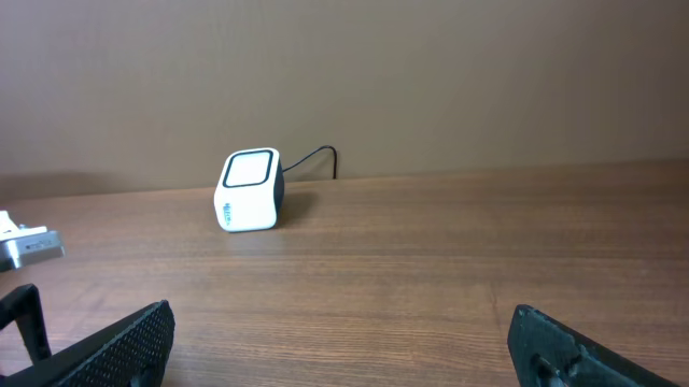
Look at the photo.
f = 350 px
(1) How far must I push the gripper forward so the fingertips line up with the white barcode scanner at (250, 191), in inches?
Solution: Roughly 14.9in
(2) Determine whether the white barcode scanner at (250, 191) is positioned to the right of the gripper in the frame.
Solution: Nope
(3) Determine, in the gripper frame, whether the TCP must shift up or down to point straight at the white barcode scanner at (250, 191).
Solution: Down
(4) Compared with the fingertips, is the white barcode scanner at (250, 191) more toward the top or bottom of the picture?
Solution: Top
